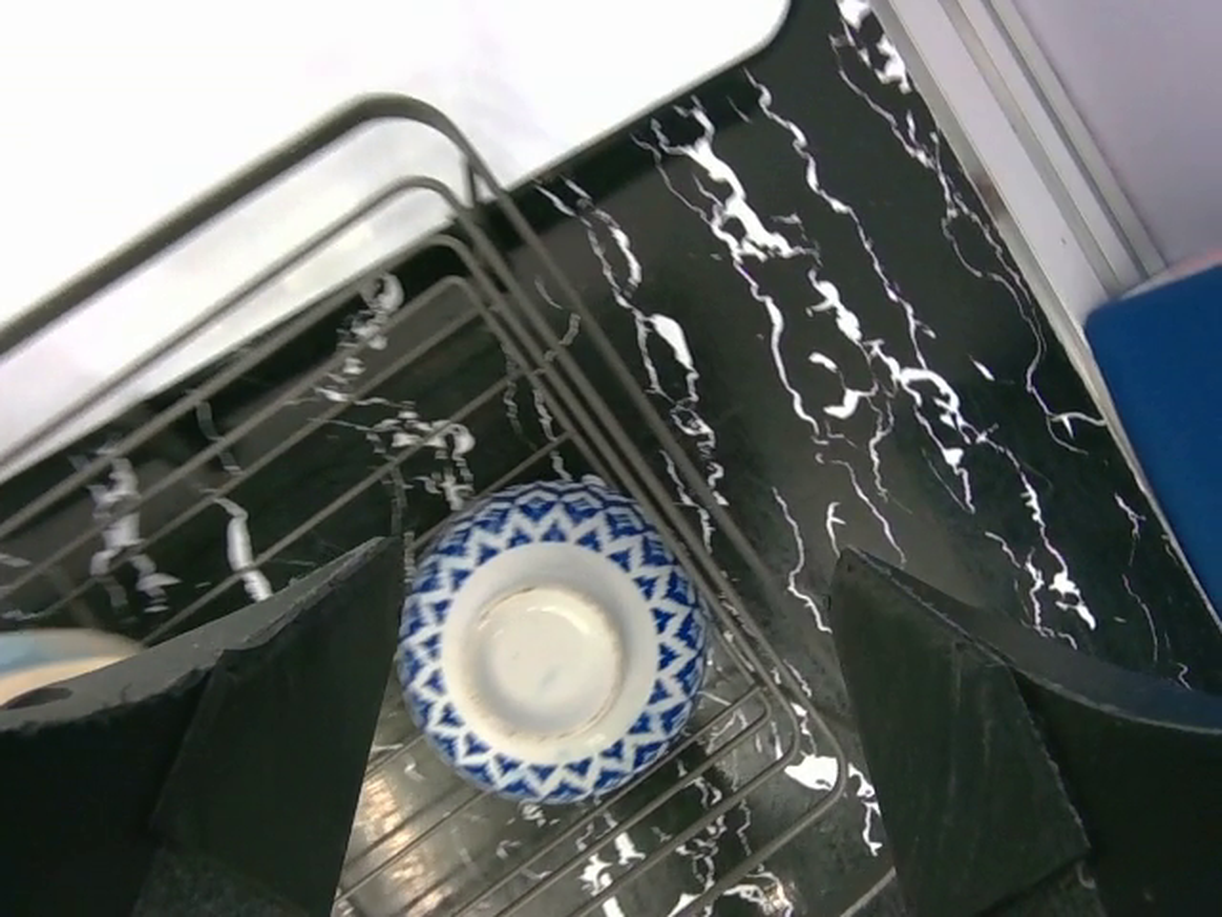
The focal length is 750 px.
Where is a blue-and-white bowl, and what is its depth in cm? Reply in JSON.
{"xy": [554, 635], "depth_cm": 22.4}
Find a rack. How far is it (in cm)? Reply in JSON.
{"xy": [440, 849], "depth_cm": 29.7}
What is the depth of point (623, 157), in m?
0.320
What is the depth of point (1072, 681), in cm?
8.0
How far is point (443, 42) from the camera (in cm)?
25.4
